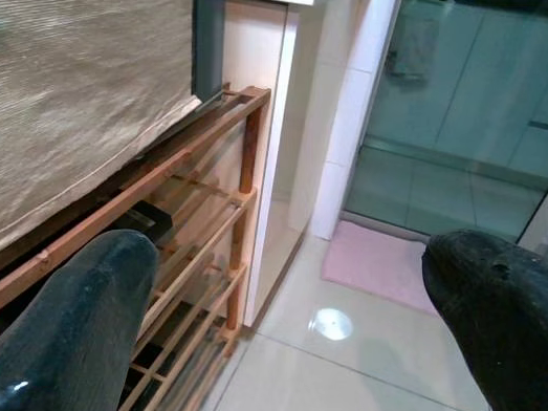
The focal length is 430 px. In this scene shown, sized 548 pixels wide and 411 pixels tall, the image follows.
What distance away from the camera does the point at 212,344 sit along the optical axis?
864 mm

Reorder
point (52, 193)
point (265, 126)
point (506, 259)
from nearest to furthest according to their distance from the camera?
point (506, 259) → point (52, 193) → point (265, 126)

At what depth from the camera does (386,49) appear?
1.056 m

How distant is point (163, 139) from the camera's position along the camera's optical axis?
42.5cm

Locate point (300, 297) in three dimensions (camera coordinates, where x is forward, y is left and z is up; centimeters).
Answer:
(105.9, -6.6, -23.2)

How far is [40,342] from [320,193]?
1.137 meters

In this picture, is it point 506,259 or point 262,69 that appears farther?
point 262,69

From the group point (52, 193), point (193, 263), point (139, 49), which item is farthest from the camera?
point (193, 263)

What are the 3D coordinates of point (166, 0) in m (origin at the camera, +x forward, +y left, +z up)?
(0.354, 0.092, 0.174)

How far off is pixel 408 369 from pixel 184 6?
87.9cm

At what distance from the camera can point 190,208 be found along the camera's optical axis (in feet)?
2.230

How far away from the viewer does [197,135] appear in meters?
0.496

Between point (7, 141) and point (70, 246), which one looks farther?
point (70, 246)

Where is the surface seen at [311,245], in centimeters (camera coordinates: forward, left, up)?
(121.9, -10.9, -11.8)

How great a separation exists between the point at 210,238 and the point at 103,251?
582 millimetres

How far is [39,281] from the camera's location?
299 millimetres

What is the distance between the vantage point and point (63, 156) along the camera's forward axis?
0.280 metres

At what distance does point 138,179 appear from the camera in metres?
0.384

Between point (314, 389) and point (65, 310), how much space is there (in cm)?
91.5

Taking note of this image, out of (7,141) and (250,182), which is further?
(250,182)

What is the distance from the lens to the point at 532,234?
1.187 m

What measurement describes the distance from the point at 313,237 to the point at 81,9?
103.9 centimetres

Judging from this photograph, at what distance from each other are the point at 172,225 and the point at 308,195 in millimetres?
519
